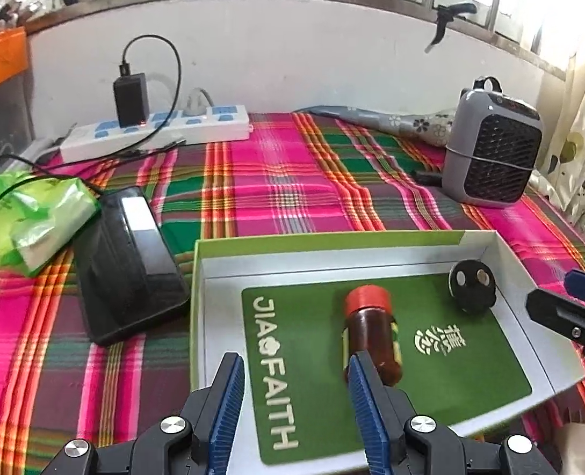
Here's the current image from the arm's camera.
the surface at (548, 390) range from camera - 17 cm
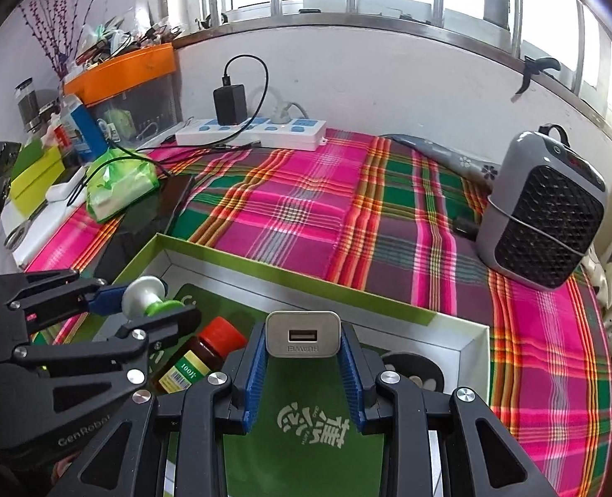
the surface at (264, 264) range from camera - 15 cm
